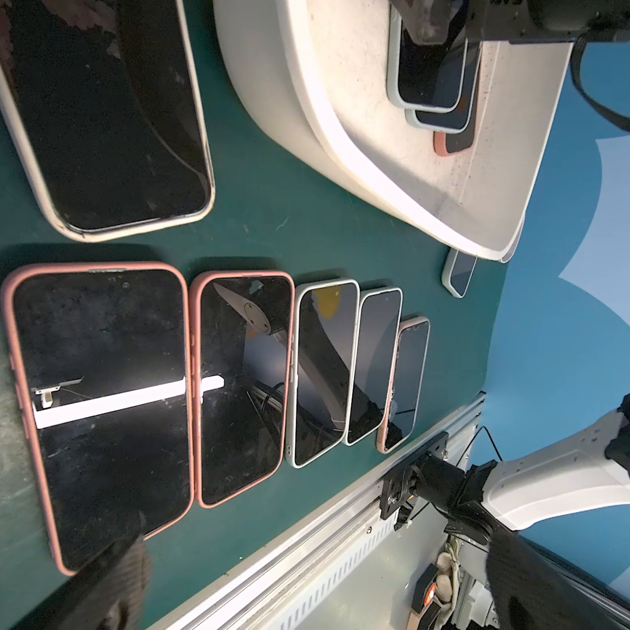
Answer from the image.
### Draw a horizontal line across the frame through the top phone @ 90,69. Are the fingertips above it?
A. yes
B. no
B.

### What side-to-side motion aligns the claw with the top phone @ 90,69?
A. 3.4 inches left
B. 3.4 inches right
A.

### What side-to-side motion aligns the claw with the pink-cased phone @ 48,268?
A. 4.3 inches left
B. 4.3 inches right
A.

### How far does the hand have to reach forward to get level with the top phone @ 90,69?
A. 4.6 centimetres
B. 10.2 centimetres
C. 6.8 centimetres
B.

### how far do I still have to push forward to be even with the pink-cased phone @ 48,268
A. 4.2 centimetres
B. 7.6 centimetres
B.

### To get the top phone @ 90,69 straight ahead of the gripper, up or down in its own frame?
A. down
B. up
B.

